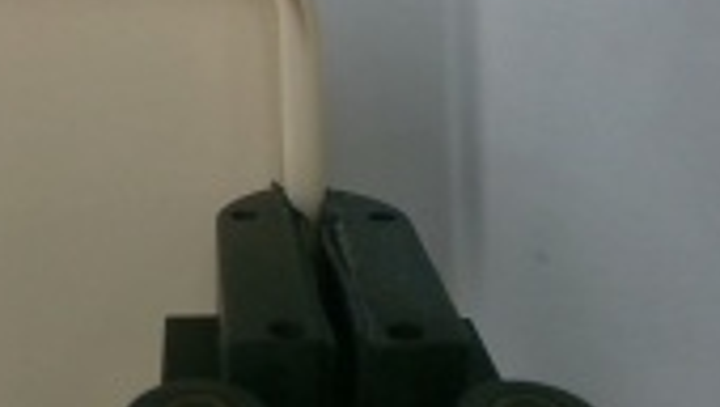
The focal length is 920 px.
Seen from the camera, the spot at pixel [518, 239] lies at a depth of 13 centimetres.
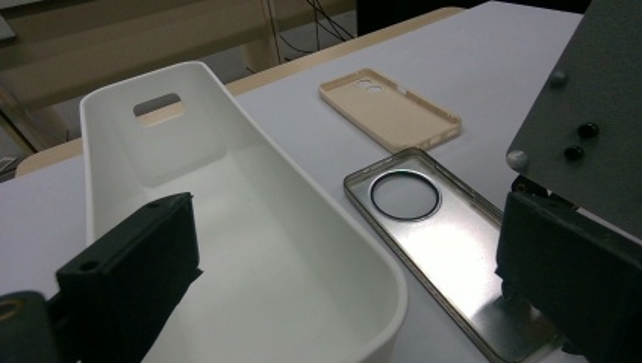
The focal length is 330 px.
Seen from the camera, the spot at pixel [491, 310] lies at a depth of 19 centimetres.
